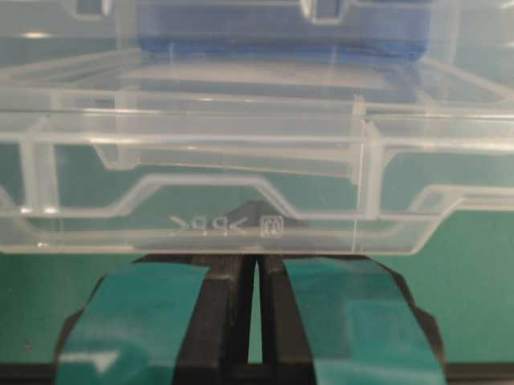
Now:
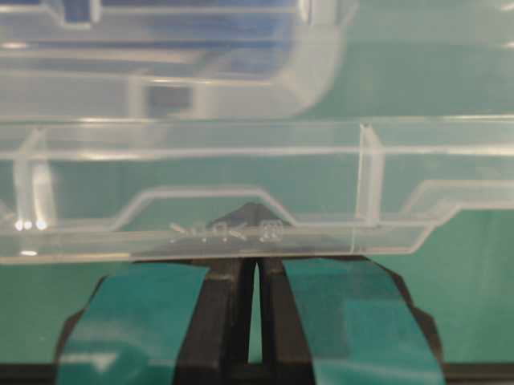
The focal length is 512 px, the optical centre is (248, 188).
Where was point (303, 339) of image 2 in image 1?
on the gripper
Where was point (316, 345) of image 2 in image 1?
on the gripper
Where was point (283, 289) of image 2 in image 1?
on the gripper
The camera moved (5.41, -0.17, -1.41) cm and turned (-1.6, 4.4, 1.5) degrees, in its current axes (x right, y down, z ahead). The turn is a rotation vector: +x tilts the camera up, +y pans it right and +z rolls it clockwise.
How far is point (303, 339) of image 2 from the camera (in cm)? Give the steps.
Match in image 1: it moves with the camera, so can't triangulate
Depth by eye ≈ 7.1 cm
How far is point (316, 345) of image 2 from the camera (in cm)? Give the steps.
Match in image 1: it moves with the camera, so can't triangulate
Depth by eye ≈ 7.0 cm
